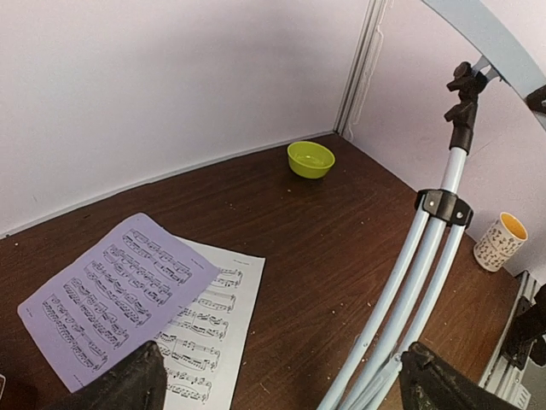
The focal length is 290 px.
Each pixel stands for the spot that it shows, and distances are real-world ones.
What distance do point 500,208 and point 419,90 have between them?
1.259 feet

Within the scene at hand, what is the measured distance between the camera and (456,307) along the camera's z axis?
468 millimetres

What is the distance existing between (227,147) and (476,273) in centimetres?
66.7

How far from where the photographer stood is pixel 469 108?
0.239m

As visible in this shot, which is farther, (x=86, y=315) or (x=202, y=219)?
(x=202, y=219)

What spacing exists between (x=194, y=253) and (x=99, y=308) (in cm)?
18.3

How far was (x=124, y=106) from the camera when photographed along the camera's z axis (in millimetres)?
461

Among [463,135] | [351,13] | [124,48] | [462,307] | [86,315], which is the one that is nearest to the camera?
[463,135]

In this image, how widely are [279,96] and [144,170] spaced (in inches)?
14.80

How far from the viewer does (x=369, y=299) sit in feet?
1.500

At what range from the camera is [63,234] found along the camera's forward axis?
1.421 ft

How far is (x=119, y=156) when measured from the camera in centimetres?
51.5

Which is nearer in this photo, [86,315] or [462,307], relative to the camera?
[86,315]

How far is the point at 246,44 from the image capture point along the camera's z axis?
0.538 meters

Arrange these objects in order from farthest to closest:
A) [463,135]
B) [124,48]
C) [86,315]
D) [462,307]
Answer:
[462,307]
[124,48]
[86,315]
[463,135]

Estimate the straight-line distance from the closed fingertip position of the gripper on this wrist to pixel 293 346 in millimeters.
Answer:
317

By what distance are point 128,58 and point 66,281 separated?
15.48 inches

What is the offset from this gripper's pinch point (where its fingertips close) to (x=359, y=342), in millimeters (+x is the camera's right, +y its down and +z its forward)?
(78, 76, 167)

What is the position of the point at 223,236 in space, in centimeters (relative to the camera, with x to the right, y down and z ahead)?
(-10.1, 4.0, 50.6)

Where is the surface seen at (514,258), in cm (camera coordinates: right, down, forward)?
(63.5, 12.1, 59.5)

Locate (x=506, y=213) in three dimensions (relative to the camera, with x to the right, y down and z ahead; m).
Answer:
(0.524, 0.000, 0.526)

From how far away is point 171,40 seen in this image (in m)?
0.437

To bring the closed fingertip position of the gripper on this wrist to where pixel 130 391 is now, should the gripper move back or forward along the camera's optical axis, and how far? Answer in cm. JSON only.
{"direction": "back", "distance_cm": 2.5}

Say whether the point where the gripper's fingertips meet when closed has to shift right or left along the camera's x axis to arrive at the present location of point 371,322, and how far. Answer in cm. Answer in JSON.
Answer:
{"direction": "right", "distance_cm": 8.8}

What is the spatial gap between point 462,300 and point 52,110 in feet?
2.778

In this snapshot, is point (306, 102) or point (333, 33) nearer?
point (333, 33)

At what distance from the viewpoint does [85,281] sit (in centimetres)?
38.2
